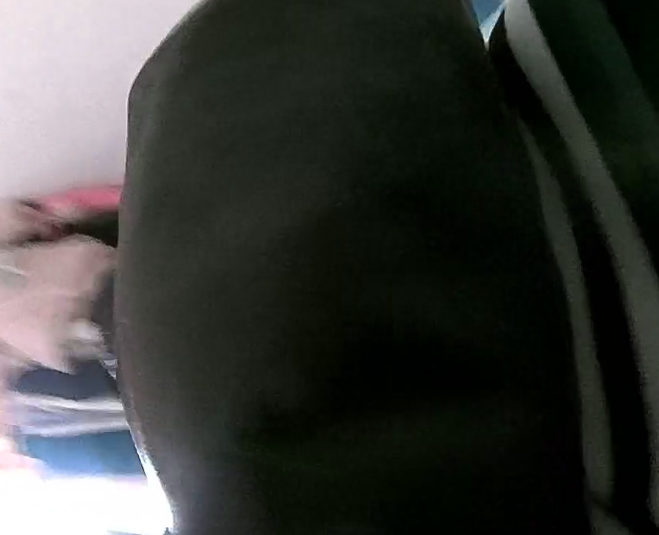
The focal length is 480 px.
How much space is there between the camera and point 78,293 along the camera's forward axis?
5.500 ft

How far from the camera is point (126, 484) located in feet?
5.678

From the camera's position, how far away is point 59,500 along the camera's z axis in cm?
175.5

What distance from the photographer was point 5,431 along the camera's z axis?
1.794 m

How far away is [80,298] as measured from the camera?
1675mm

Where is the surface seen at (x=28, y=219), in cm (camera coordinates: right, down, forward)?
(-127.9, -24.4, 175.6)

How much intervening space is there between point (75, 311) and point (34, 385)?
411mm

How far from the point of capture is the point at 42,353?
1698 mm

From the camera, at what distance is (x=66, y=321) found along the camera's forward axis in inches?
65.55

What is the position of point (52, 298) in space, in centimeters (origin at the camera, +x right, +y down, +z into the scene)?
(-109.7, 8.9, 167.2)

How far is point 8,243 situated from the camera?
5.675 ft

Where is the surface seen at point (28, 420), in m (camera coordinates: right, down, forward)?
(-1.342, 0.617, 1.738)

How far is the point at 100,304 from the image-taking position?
5.507 ft
